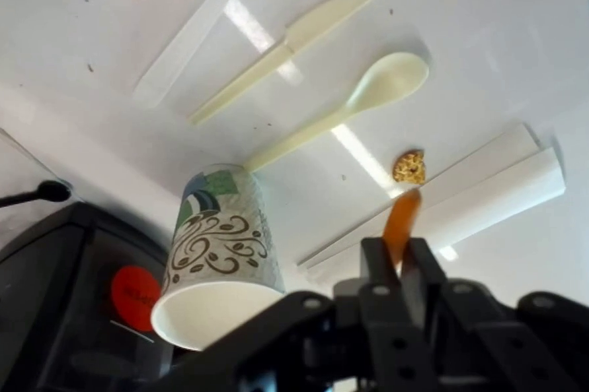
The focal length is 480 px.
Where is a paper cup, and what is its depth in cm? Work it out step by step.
Position in the image: (225, 239)
Endpoints: (171, 246), (281, 275)
Size in pixels = sqrt((281 - 171)**2 + (275 - 246)**2) = 114 px
Actual size ~ 7.3 cm
Depth = focal length * actual size / size in pixels = 480 * 7.3 / 114 = 30.7 cm
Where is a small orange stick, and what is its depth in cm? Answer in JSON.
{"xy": [402, 218], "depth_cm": 16.9}
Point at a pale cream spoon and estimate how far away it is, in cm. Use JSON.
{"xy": [389, 82], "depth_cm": 31.6}
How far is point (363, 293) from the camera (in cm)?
12.7
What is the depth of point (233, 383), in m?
0.092
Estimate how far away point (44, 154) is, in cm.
33.0
